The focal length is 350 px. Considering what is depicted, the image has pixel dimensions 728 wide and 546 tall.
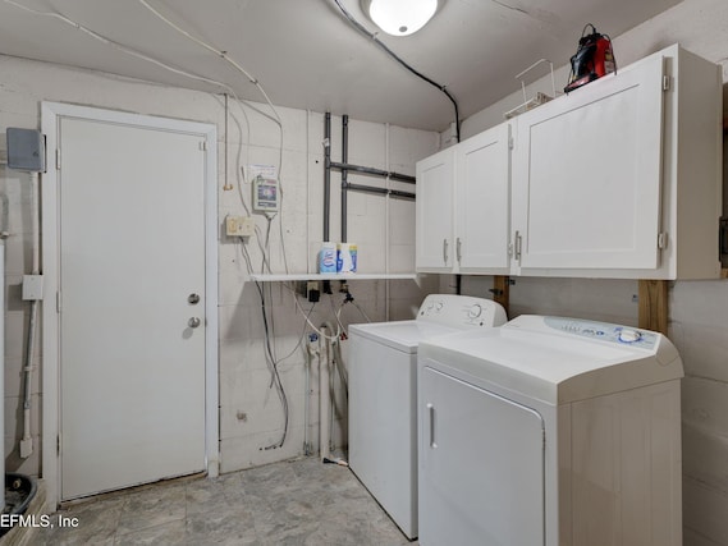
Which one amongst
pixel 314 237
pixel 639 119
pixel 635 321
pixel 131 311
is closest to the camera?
pixel 639 119

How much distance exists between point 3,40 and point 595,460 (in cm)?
305

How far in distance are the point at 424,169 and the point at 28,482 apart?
287 cm

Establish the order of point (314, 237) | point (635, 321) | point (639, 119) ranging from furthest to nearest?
point (314, 237) > point (635, 321) > point (639, 119)

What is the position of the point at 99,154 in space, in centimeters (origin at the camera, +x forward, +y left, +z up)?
(192, 150, 67)

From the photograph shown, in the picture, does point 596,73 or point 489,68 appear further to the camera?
point 489,68

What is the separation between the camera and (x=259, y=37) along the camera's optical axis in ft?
5.52

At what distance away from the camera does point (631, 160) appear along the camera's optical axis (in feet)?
4.29

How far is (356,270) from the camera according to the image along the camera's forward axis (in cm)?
251

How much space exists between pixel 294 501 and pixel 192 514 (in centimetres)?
55

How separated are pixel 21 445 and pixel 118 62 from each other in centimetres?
210

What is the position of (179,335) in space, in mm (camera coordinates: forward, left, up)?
(2118, 1139, -387)

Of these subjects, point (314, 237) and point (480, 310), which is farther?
point (314, 237)

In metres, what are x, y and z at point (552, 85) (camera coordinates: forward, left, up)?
(2.02, -1.04, 1.05)

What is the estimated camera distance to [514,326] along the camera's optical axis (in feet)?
5.91

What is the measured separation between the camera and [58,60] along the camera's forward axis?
1.81 metres

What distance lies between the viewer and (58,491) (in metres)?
1.84

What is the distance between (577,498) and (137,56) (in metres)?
2.67

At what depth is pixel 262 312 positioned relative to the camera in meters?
2.35

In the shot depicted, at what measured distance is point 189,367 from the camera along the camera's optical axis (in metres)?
2.15

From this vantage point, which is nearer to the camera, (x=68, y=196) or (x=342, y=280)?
(x=68, y=196)

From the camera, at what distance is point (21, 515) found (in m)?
1.54

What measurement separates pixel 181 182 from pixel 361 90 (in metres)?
1.26
